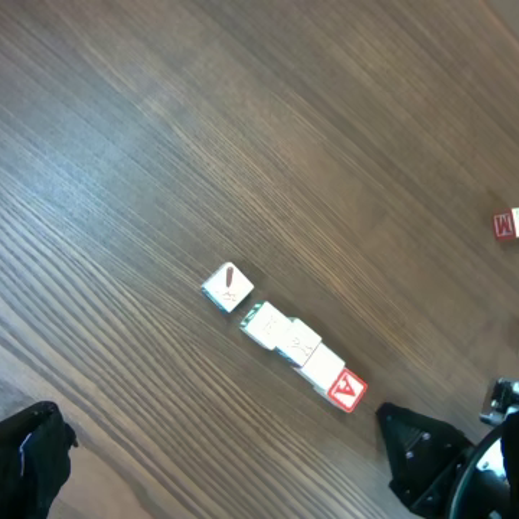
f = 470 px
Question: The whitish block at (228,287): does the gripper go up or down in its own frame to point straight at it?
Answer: down

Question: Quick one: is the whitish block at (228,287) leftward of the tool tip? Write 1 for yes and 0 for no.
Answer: 1

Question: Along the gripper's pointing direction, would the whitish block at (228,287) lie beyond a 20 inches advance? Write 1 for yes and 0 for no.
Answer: 0

